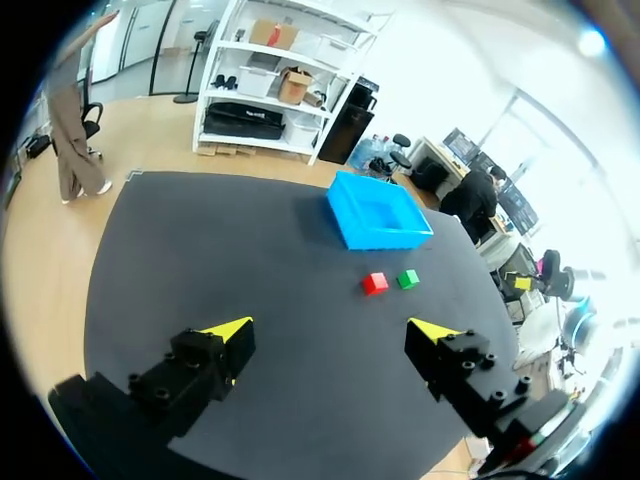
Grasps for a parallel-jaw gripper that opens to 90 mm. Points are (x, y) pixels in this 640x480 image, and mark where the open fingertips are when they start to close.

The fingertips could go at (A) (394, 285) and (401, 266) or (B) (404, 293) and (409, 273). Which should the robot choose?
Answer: B

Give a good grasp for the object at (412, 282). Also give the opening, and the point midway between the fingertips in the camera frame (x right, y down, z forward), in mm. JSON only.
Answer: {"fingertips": [[395, 269], [414, 294]], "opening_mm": 69, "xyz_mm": [159, 78, 419]}

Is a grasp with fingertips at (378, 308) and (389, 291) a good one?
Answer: No

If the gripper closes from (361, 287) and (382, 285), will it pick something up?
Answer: Yes

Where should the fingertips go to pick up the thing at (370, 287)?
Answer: [[358, 269], [388, 302]]

